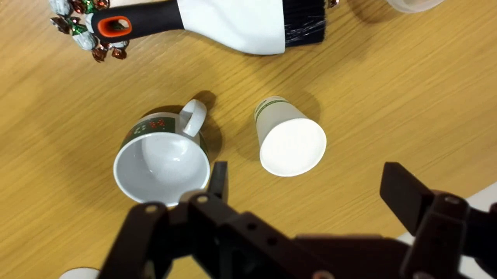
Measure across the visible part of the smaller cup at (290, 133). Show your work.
Real size ≈ 11.0 cm
Opposite edges: (286, 100), (296, 175)
Size in pixels = √((296 - 286)² + (175 - 100)²) = 76 px
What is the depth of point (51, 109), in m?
0.39
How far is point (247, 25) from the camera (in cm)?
35.2
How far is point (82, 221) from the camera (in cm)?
50.4
